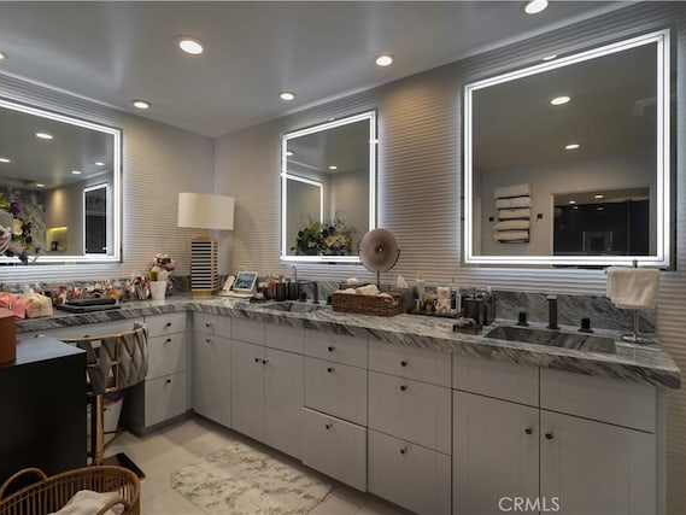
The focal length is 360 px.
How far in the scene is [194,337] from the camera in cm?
283

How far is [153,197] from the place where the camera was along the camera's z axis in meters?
3.22

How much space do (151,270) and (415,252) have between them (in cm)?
229

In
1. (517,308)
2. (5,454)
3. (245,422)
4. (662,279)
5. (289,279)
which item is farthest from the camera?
(289,279)

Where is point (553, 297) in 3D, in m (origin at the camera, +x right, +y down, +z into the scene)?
(1.10, 0.21, 1.88)

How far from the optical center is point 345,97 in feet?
9.05

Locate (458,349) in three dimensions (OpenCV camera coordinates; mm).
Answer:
(518, 411, 1604)

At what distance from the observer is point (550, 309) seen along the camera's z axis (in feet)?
6.14

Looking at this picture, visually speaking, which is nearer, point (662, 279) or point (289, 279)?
point (662, 279)

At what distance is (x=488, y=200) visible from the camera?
219 centimetres

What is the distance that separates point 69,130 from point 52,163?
0.99 feet

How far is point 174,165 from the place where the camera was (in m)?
3.39

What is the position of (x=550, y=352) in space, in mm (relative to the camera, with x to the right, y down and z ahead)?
(814, 374, 1413)

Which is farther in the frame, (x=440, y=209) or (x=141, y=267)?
(x=141, y=267)

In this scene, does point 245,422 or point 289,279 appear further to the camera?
point 289,279

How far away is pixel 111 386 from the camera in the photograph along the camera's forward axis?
1.92m

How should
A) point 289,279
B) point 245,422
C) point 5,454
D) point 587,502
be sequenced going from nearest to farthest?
point 5,454 → point 587,502 → point 245,422 → point 289,279

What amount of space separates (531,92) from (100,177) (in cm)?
320

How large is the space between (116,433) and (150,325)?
0.82 metres

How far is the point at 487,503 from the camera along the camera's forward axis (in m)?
1.55

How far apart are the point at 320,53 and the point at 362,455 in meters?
2.33

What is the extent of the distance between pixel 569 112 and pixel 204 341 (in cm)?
283

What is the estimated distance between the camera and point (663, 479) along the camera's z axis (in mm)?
1237
